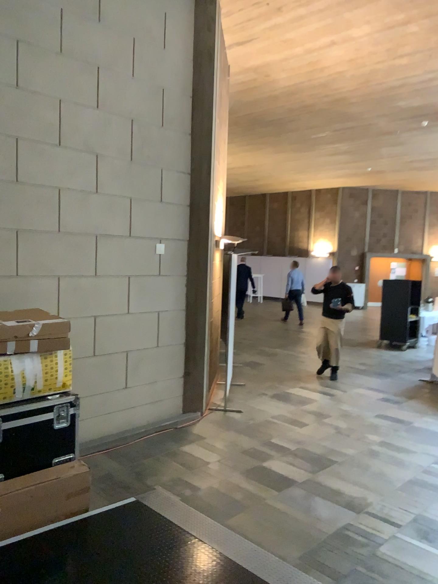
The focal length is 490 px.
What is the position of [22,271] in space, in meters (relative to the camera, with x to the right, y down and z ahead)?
(-1.72, -0.16, 4.25)

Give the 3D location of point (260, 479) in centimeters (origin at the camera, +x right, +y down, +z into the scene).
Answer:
(34, 160, 414)

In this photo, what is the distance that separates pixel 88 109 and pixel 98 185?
0.68 metres

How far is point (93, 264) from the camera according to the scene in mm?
4738

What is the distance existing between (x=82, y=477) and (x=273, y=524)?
1.42 metres

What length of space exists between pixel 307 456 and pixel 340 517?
105cm

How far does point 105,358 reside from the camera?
488cm

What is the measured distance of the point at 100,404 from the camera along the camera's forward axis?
4.88 metres

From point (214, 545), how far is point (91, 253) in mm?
2806

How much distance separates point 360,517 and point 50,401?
7.96 feet

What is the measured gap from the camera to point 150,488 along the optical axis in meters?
3.93

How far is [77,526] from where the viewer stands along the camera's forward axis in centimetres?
345

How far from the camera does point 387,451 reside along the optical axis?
4812 millimetres

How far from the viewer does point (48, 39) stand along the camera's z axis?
4.24 metres

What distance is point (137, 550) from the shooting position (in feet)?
10.1

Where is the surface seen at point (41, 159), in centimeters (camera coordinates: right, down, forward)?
(-157, -114, 428)

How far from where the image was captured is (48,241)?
4.40 meters

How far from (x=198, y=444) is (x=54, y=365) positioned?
186 centimetres
